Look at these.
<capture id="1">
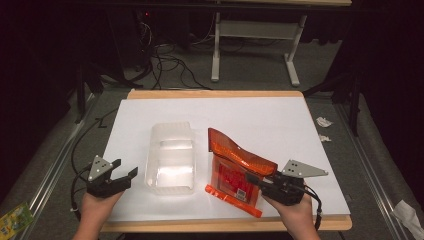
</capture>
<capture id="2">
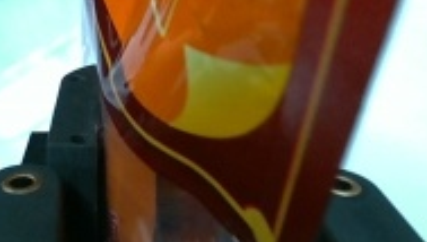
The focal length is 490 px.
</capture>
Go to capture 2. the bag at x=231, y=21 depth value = 56 millimeters
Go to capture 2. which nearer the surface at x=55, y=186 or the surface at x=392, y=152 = The surface at x=55, y=186
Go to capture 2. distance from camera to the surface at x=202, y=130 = 63 millimeters
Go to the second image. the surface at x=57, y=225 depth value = 65 millimeters
